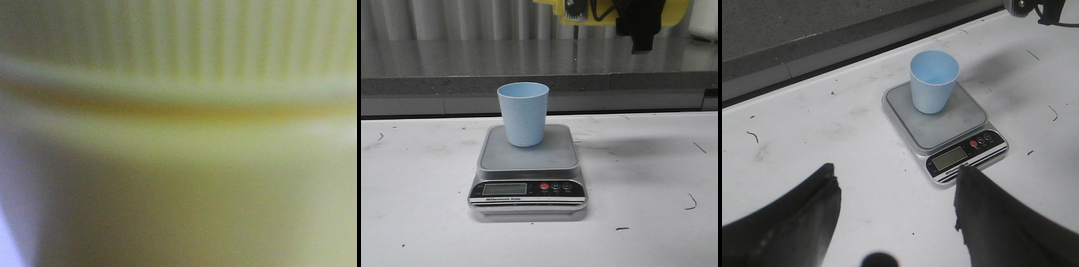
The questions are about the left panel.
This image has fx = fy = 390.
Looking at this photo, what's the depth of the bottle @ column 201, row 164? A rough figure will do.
5 centimetres

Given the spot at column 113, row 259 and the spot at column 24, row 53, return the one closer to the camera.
The spot at column 113, row 259

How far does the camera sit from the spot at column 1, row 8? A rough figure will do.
6 centimetres

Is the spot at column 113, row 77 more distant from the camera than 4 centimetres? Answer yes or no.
Yes

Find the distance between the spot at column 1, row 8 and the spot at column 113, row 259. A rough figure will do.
4 centimetres

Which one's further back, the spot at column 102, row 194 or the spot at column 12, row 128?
The spot at column 12, row 128

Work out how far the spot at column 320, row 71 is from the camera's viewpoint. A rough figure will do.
6 centimetres

